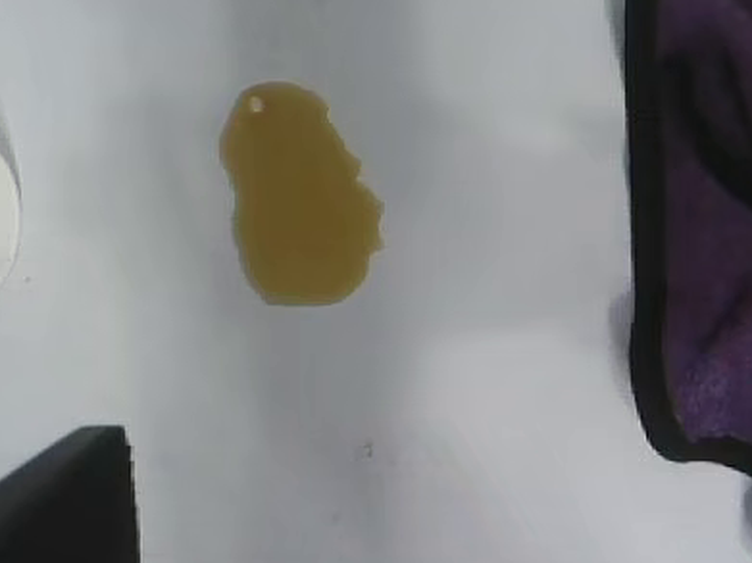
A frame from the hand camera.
Q1. Give the true size of the stain at (306, 223) along its longest axis. Round it. Tell me briefly.
A1. Looks like 7 centimeters.

Q2. Tell me the distance from the camera to the stain at (306, 223). Round it. Tell me briefly.
A2. About 31 centimeters from the camera.

